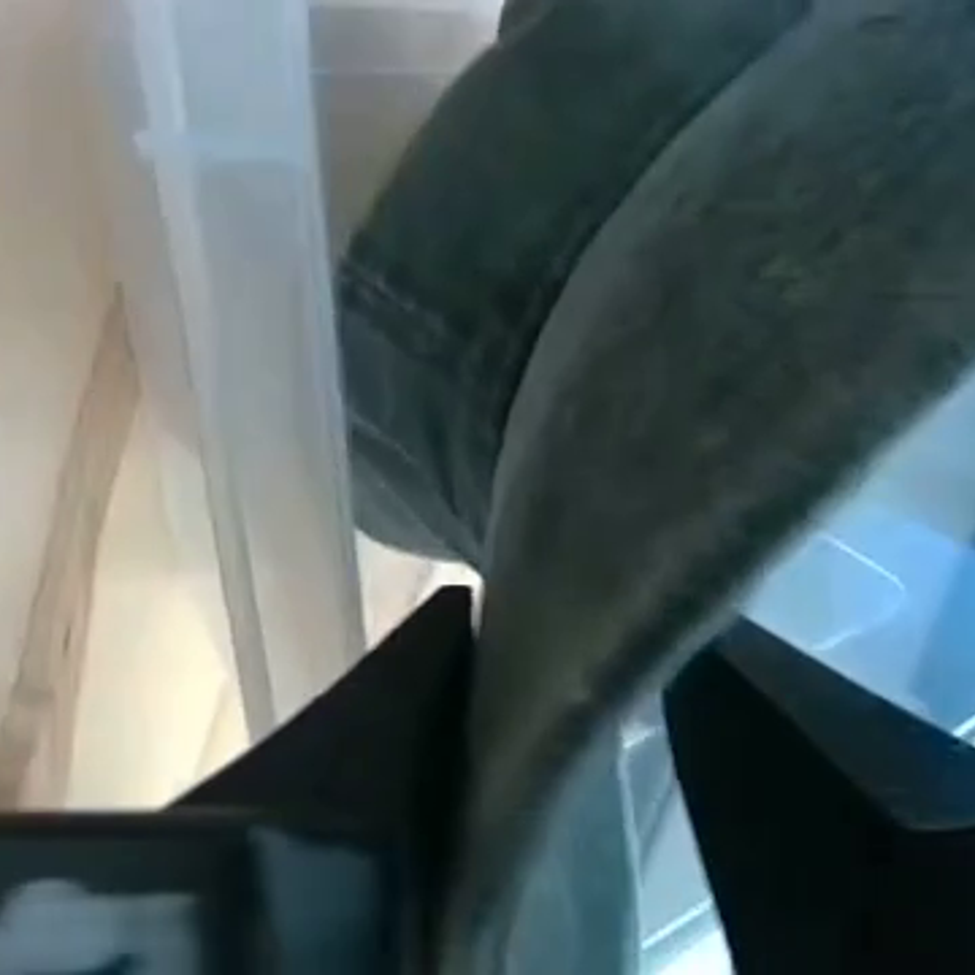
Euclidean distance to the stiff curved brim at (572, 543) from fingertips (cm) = 2.7
